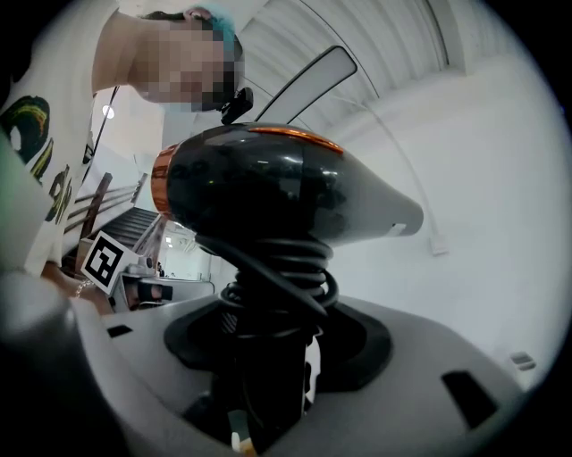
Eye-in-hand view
Operator: Give me the range from the camera to the spot at [288, 107]. Use mm.
Robot: 687mm
Operator: How far back from the lens is the spot at [362, 116] in mm?
Robot: 857mm
Operator: Estimate, in the real 3D scene, the distance from the spot at [288, 107] to the spot at [366, 288]. Use mm.
Robot: 1178mm
Operator: How far from the spot at [337, 137] is the spot at [357, 288] in mm?
Robot: 1200mm
Operator: Depth to the spot at [337, 137], please. Use mm.
Robot: 1032mm
Operator: What is the distance between the camera and the spot at [233, 317] in mm?
Robot: 73mm
